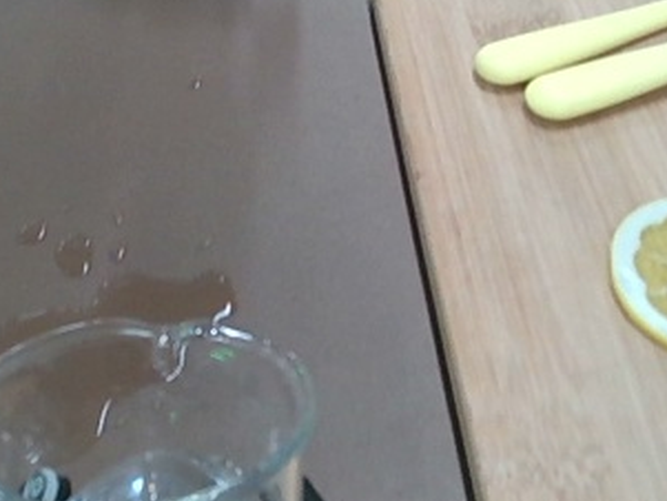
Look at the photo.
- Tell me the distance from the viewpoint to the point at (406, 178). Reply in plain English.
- It's roughly 13.1 inches from the lens.
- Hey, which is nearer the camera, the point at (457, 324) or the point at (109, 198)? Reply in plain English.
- Closer: the point at (457, 324)
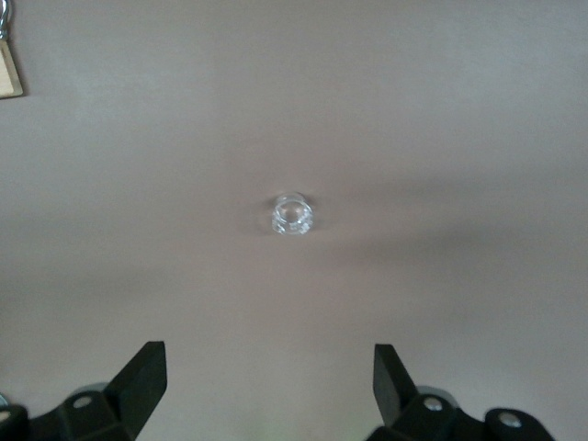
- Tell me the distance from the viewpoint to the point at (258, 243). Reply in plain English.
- It's roughly 19.8 inches from the lens.
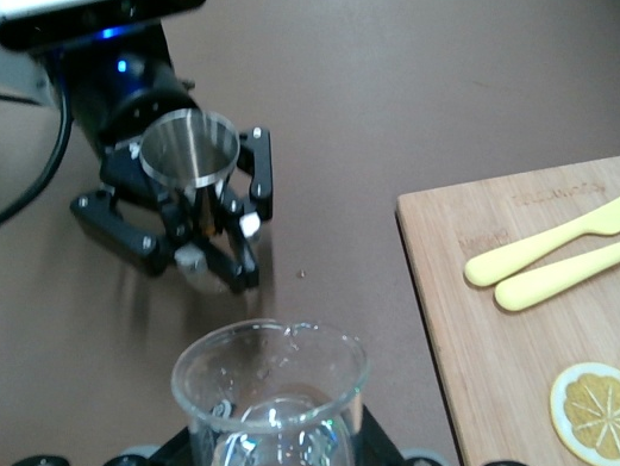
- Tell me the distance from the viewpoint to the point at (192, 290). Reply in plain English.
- It's roughly 14.0 inches from the lens.
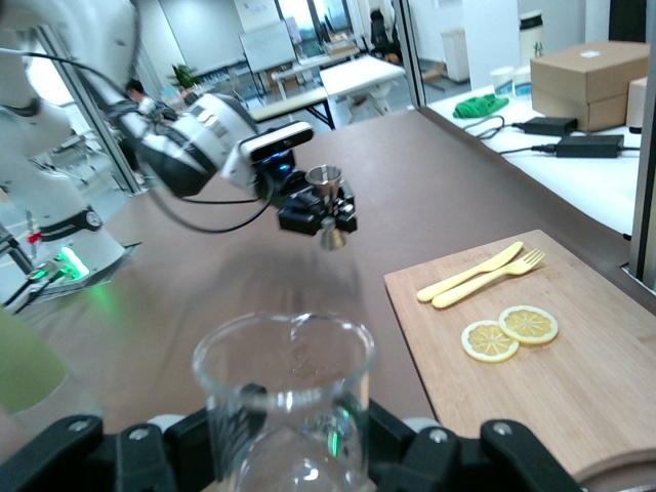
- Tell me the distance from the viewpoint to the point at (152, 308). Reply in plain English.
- It's roughly 29.1 inches from the lens.
